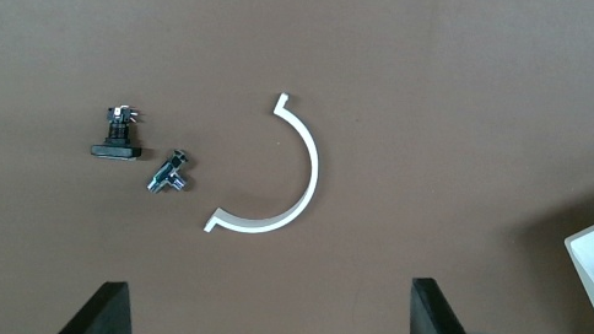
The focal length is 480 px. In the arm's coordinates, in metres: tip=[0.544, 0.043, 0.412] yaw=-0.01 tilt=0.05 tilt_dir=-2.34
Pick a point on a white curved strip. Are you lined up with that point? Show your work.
White curved strip: pixel (243, 225)
Spot straight below the gripper: (306, 119)
Error right in the image ≈ -0.080 m
Error up in the image ≈ -0.129 m
Image right, in the arm's axes = (cos(yaw), sin(yaw)) = (cos(-0.01), sin(-0.01)) = (1.000, -0.010)
Image up, in the arm's axes = (-sin(yaw), cos(yaw)) = (0.010, 1.000)
Move = error right × image right + error up × image up = -0.080 × (1.000, -0.010) + (-0.129) × (0.010, 1.000) = (-0.081, -0.128) m
Goal = tip + move = (0.544, 0.043) + (-0.081, -0.128) = (0.463, -0.085) m
Length of the move = √((-0.081)² + (-0.128)²) = 0.151 m
Lined up (within 0.02 m)? 0.151 ≥ 0.02, so no
